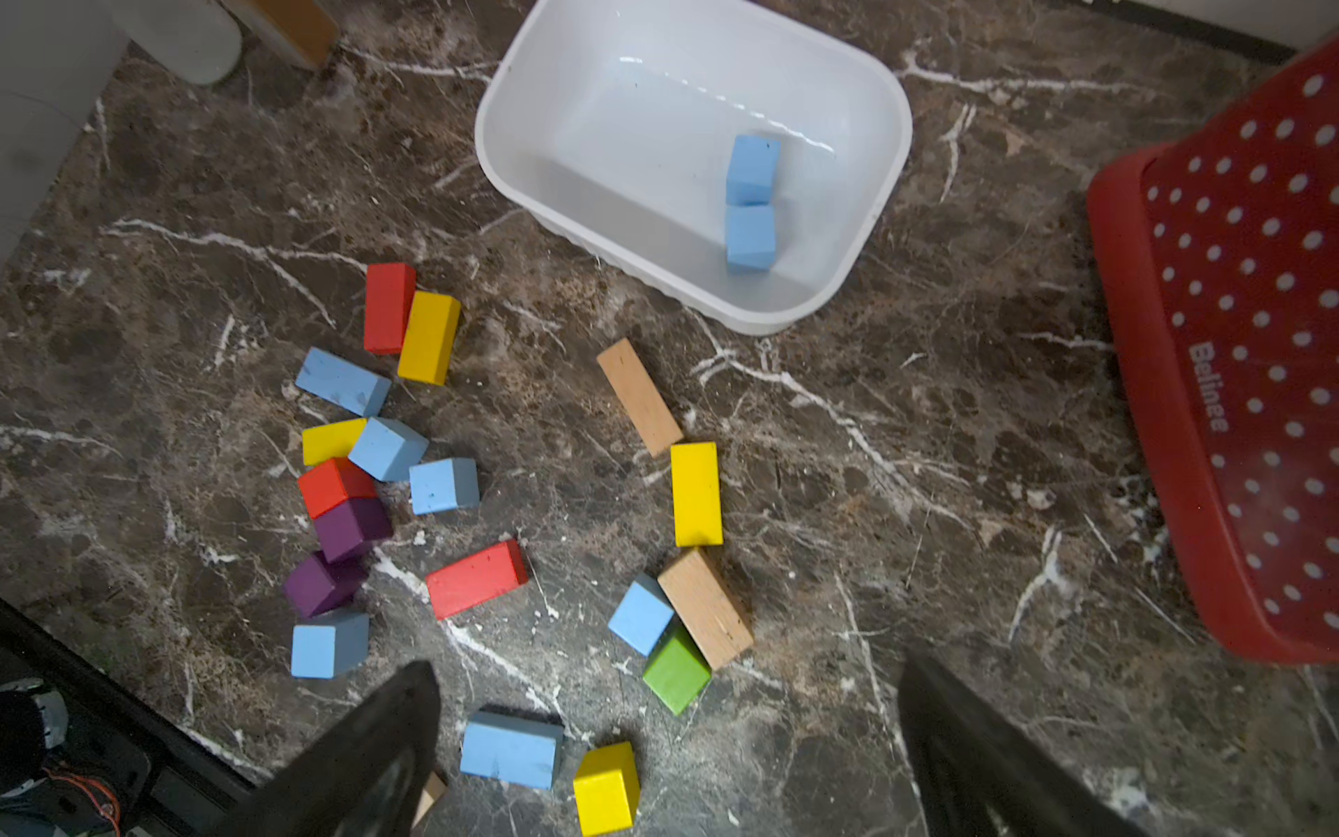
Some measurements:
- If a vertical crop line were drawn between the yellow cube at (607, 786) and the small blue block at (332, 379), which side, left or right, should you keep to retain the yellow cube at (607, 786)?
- right
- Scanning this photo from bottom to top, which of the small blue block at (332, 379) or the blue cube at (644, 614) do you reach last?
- the small blue block
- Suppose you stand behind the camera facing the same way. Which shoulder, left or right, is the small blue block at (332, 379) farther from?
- right
